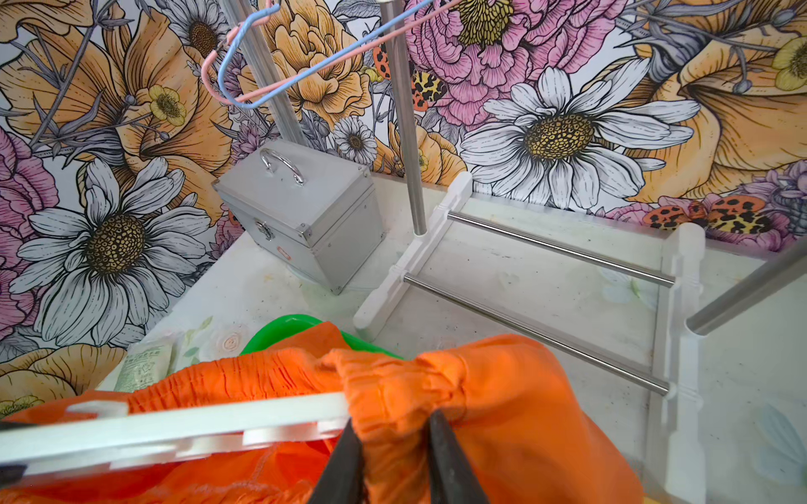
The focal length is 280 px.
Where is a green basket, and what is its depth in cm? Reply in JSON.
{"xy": [287, 326], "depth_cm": 39.6}
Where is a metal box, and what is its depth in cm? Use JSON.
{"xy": [298, 195], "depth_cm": 44.9}
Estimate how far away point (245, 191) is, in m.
0.474
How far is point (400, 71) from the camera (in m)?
0.310
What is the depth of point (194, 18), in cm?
51.8
